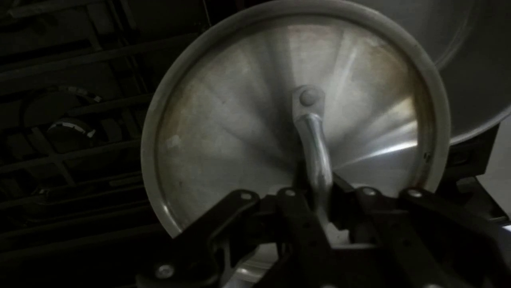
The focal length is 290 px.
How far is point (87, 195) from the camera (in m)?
0.425
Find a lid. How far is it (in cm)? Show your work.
Position in the image: (220, 140)
Edges: (143, 132), (440, 80)
Size in the image = sqrt((440 - 143)^2 + (132 - 80)^2) = 302 px
Physical size: about 17.3 cm
Distance = focal length * physical size / size in the image = 290 * 17.3 / 302 = 16.6 cm
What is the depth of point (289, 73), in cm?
16.2
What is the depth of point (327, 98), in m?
0.163
